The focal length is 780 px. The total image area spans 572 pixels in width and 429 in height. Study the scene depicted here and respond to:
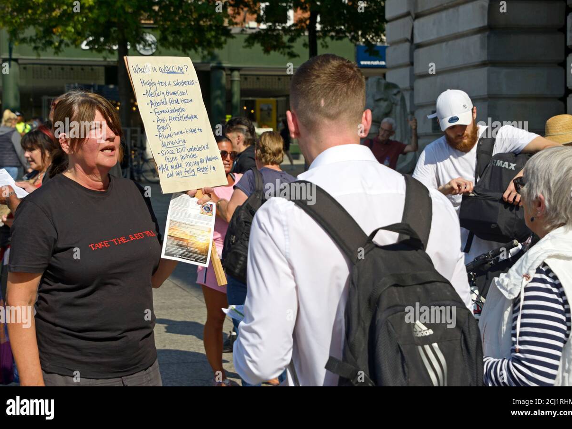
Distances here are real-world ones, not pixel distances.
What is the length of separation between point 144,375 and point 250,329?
1126mm

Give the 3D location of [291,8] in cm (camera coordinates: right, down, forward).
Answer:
(15, -548, 2066)

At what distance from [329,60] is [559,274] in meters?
0.99

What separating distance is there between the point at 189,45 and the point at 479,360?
70.7 ft

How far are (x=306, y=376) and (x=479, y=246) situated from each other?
9.98ft

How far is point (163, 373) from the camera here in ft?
19.8

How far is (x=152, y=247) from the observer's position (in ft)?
10.6

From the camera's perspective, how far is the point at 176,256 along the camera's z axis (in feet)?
11.3

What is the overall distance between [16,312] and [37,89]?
110 feet

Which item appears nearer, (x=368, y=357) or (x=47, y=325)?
(x=368, y=357)

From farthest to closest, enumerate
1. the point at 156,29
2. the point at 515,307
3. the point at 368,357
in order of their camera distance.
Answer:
the point at 156,29, the point at 515,307, the point at 368,357

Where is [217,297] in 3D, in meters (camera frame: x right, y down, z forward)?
(-0.49, 0.60, 5.62)

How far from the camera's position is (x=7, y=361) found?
537 cm

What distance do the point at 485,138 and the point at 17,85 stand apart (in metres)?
31.1

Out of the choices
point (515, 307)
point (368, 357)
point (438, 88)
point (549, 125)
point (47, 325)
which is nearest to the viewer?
point (368, 357)

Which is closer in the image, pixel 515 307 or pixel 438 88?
pixel 515 307

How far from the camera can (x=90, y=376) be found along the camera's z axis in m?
3.02

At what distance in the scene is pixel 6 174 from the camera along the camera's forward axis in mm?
5468

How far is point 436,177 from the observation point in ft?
17.9

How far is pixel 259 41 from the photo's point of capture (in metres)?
23.5

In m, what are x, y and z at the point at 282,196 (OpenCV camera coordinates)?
(-0.01, -0.05, 2.23)

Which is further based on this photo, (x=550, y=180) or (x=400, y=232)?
(x=550, y=180)

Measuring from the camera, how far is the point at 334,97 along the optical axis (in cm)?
229
